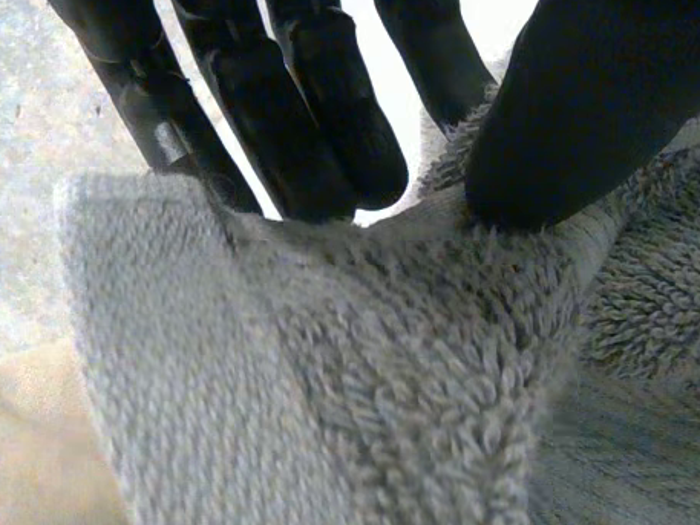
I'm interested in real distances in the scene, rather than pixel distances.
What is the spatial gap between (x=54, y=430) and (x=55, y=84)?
1.499ft

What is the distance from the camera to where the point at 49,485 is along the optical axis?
170 millimetres

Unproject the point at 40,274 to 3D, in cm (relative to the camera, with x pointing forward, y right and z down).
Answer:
(60.2, -30.2, 1.2)

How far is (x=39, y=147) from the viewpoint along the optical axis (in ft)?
1.86

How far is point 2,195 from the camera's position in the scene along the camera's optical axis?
56.6 centimetres

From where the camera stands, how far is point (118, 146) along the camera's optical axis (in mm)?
594

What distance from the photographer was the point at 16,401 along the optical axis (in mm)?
195

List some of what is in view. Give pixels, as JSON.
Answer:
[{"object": "towel", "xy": [397, 380]}]

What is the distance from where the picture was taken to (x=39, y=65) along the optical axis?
54.4 centimetres

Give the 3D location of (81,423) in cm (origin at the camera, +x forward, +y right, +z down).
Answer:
(20.0, -8.6, 5.2)

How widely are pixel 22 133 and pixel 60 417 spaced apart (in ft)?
1.46

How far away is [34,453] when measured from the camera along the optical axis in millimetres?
180

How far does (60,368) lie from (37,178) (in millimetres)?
426

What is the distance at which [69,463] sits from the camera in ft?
0.59
